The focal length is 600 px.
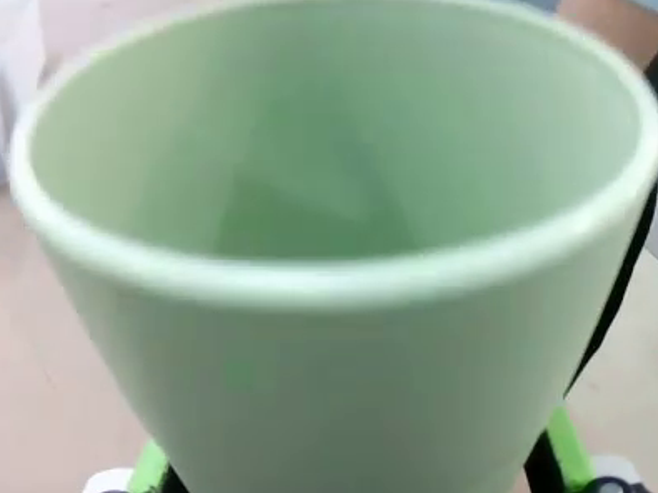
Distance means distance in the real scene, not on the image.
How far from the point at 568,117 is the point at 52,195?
0.255 feet

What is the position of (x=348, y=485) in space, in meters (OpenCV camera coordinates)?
(0.003, 0.032, 0.075)

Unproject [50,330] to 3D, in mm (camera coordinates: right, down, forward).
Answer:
(-133, 41, 265)

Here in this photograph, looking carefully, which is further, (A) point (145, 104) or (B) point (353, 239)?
(B) point (353, 239)

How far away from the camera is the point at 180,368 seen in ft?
0.21

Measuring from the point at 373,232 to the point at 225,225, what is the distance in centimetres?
3.2

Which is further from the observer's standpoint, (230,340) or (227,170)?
(227,170)

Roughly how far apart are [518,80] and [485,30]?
10 mm

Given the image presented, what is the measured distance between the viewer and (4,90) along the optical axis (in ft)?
1.20

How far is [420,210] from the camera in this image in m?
0.12

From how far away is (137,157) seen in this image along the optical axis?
9.8 centimetres

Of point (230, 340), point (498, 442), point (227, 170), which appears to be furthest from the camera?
point (227, 170)

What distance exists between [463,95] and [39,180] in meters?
0.07

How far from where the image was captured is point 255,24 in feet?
0.33

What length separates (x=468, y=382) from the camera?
63 mm

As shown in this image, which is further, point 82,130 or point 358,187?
point 358,187

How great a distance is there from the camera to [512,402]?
71mm

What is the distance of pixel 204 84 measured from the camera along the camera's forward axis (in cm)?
10.2

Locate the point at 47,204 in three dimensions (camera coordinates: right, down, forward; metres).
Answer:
(-0.033, -0.005, 0.066)

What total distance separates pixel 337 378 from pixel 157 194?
60 millimetres

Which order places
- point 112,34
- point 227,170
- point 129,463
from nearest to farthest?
point 227,170, point 129,463, point 112,34

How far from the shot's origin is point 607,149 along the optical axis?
0.257ft

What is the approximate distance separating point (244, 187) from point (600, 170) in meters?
0.07
